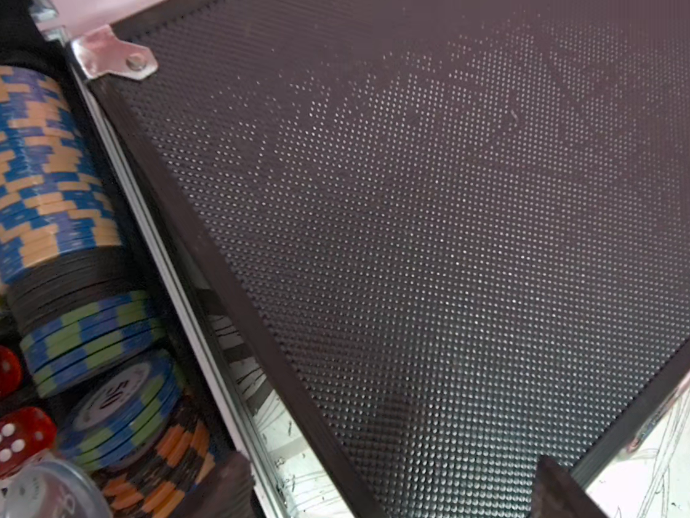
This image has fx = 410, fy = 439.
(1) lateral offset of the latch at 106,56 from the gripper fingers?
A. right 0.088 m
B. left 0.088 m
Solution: B.
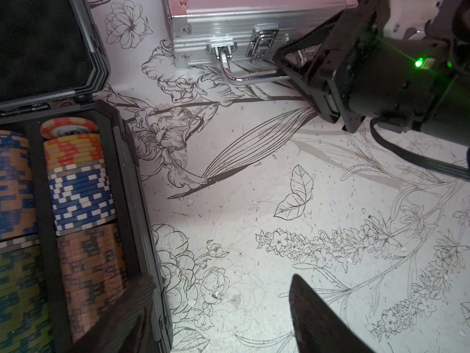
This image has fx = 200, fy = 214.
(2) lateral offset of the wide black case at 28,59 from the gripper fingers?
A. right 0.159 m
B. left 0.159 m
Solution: B.
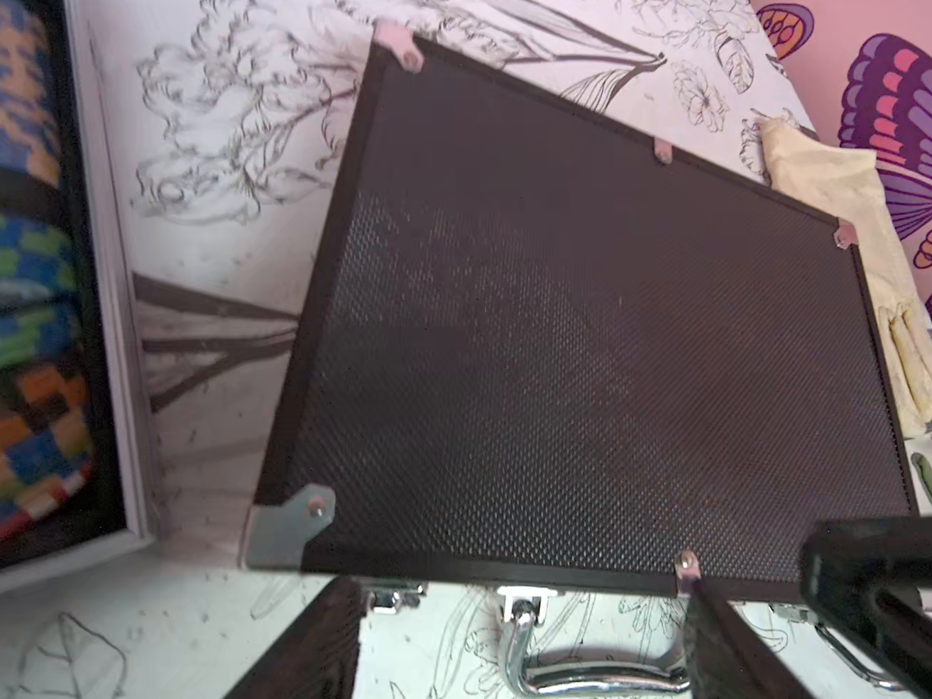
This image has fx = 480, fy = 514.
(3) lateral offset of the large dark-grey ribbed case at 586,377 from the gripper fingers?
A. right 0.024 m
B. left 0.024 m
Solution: A.
